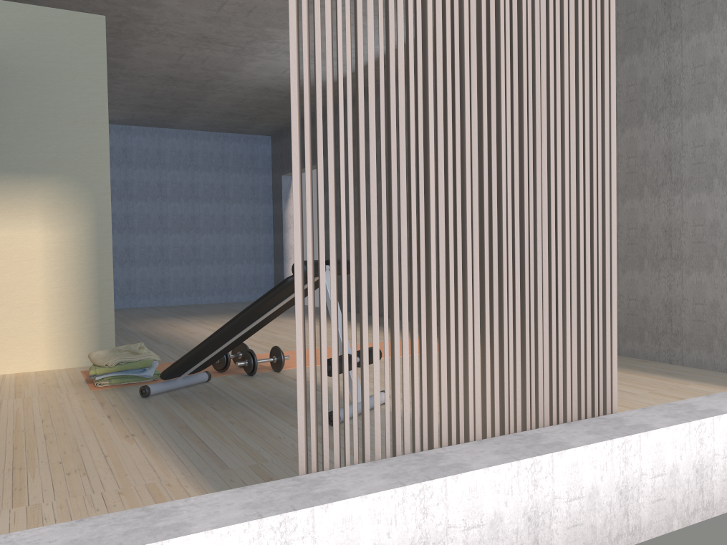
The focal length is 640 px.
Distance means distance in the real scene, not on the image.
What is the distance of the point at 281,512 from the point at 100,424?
6.60 feet

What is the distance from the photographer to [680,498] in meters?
1.87

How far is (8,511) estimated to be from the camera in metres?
1.97

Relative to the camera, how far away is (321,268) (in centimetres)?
153

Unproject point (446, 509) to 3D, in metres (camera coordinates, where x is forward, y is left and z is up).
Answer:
(1.46, -0.19, -0.55)

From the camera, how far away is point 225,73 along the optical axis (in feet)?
22.8

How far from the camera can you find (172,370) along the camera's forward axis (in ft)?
11.4

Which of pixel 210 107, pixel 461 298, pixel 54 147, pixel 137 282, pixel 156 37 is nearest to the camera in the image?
pixel 461 298

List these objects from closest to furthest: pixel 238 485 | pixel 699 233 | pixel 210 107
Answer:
pixel 238 485, pixel 699 233, pixel 210 107

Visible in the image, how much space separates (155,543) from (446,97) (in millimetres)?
1264

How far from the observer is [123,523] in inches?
48.7

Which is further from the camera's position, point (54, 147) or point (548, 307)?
point (54, 147)

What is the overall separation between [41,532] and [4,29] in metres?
4.14

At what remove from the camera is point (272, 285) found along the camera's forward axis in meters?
10.8

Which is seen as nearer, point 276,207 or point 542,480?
point 542,480

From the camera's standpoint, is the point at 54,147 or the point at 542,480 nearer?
the point at 542,480

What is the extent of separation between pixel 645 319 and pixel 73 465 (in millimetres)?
3667

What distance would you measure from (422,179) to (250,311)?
5.71ft

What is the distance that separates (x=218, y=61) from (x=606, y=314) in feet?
18.2

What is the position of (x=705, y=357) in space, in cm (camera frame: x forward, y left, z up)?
(402, -216, -54)

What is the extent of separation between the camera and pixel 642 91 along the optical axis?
172 inches

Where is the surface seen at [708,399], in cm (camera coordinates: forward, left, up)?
(216, -117, -43)

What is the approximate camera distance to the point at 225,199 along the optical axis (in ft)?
34.0
